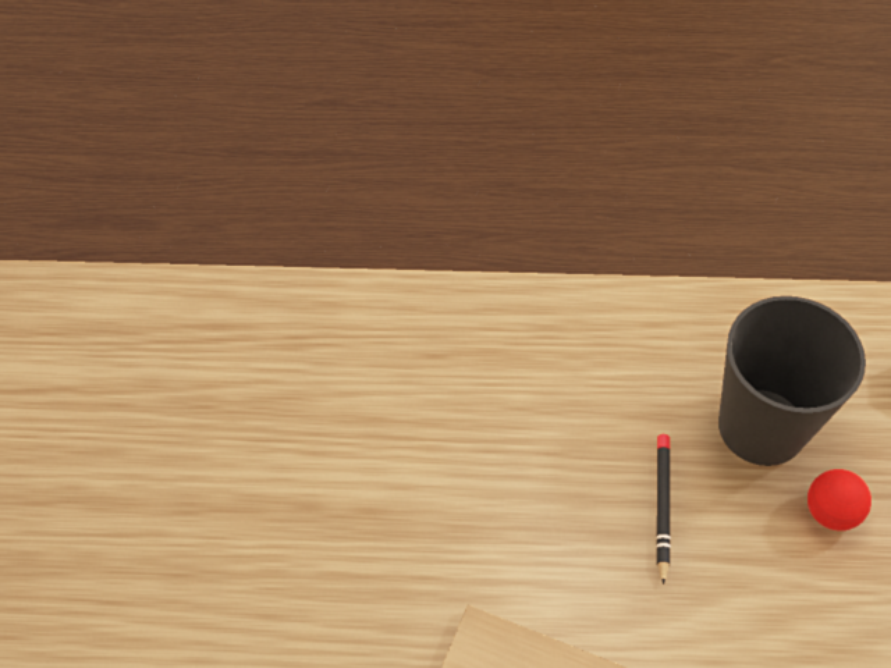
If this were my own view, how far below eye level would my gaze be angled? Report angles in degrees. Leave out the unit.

57

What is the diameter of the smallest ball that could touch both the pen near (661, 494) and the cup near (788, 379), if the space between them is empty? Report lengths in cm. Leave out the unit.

3.5

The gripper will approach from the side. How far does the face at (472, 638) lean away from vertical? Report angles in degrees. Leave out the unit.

90

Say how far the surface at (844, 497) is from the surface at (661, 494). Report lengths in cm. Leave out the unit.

11.4

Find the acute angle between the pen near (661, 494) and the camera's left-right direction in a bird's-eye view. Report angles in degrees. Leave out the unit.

85

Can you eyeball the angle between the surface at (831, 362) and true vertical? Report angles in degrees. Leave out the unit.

8

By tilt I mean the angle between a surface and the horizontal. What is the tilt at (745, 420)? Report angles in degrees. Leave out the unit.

82

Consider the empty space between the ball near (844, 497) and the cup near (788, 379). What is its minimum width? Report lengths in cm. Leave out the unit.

2.1

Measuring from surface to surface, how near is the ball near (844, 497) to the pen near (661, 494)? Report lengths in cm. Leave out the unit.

8.8

